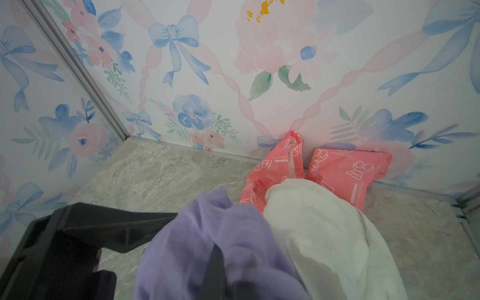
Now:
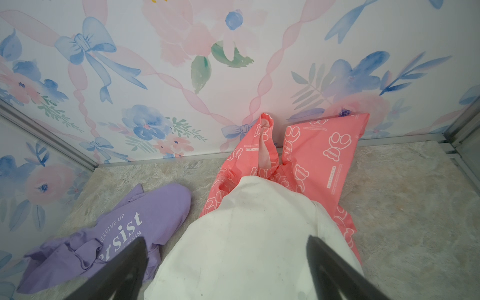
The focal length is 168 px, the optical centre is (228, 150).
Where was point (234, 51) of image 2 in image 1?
[297, 76]
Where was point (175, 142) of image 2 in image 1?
[211, 136]
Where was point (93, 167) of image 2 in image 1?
[125, 136]
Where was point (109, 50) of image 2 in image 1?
[192, 45]
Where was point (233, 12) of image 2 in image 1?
[309, 47]
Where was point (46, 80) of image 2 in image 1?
[124, 52]
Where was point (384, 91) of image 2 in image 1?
[414, 146]
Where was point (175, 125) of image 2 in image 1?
[218, 121]
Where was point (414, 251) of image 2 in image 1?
[414, 291]
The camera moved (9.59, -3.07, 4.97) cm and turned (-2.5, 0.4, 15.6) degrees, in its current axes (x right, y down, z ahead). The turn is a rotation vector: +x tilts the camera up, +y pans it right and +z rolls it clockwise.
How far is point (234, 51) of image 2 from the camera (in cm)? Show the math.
In image 1: (297, 76)
Lens distortion: small, but non-square pixels can throw off triangulation
Depth by eye ~ 33.8 cm
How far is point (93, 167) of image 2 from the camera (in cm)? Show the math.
In image 1: (125, 136)
Lens distortion: small
Corrected for the turn = (125, 136) rotated by (2.5, -0.4, -15.6) degrees = (122, 157)
Shift in x = 122 - 93 = 29 px
Pixels from centre = 122 - 228 = -106 px
Depth = (focal length * move right - pixels from centre * move ahead) / shift = (168 * 9.59 - (-106) * 4.97) / 29 = (1611.12 - (-526.82)) / 29 = 2137.94 / 29 = 73.7 cm
